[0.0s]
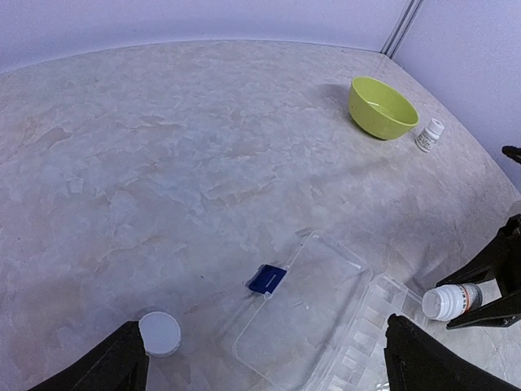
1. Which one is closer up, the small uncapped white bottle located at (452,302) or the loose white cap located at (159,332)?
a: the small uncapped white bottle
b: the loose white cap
b: the loose white cap
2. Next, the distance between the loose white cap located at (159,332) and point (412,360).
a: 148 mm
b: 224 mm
a: 148 mm
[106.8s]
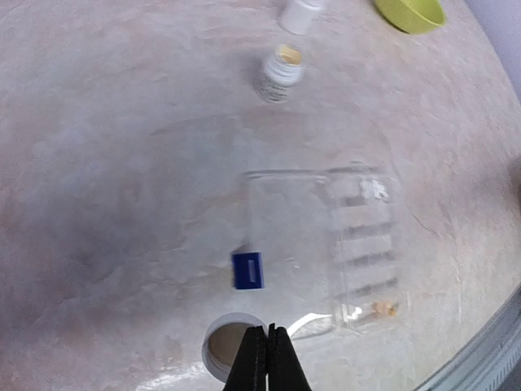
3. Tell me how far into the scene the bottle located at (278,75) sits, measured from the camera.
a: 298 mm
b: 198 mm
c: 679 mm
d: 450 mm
b: 198 mm
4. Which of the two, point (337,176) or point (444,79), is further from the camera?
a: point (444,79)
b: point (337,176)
a: point (444,79)
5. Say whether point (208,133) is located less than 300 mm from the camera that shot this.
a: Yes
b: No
a: Yes
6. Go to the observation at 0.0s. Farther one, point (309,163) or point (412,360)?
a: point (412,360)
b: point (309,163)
b: point (309,163)
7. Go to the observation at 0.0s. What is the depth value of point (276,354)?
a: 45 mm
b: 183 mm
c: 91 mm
b: 183 mm
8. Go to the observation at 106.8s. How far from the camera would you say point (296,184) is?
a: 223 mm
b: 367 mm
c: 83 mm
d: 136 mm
a: 223 mm
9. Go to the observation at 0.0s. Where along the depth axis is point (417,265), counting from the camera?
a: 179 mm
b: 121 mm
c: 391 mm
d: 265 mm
d: 265 mm
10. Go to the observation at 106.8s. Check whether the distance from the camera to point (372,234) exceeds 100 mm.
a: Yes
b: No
a: Yes
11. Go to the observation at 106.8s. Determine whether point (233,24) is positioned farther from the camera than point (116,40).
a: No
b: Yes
b: Yes
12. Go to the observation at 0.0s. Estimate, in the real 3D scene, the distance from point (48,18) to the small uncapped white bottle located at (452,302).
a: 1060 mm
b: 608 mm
b: 608 mm
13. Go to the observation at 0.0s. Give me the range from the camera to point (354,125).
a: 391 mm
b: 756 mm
a: 391 mm
